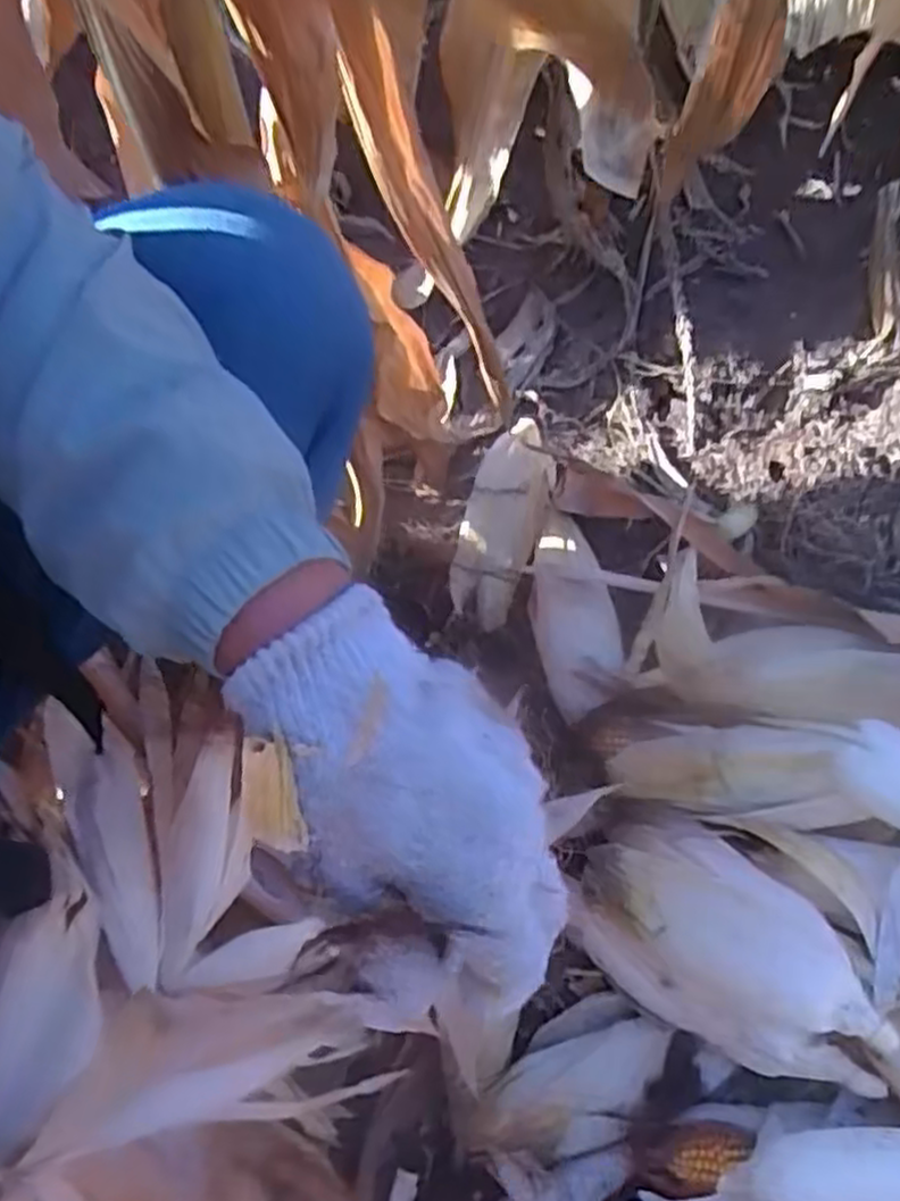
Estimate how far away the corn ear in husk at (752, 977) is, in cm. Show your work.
Edge pixels: (580, 874), (887, 1092)
Actual size: about 27.0 cm
Apparent size = sqrt((887 - 580)^2 + (1092 - 874)^2) = 377 px
Focal length: about 820 px
Depth = focal length * actual size / apparent size = 820 * 27.0 / 377 = 58.7 cm
